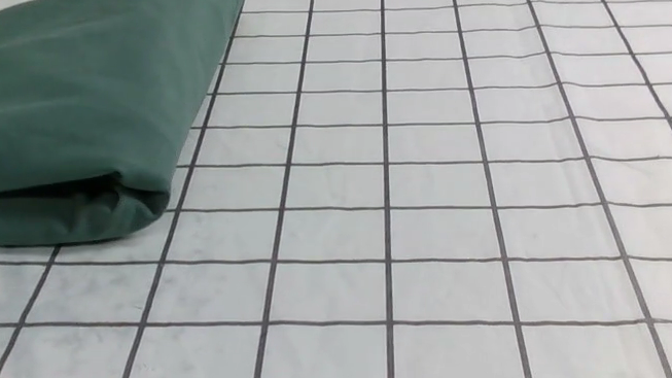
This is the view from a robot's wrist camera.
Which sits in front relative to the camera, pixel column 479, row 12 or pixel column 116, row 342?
pixel column 116, row 342
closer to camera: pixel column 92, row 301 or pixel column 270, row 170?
pixel column 92, row 301
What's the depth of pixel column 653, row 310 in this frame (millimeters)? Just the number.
356
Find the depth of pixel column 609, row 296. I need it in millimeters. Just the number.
364
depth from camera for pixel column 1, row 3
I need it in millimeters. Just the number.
647
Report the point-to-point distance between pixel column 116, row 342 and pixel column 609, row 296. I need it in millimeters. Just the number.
190
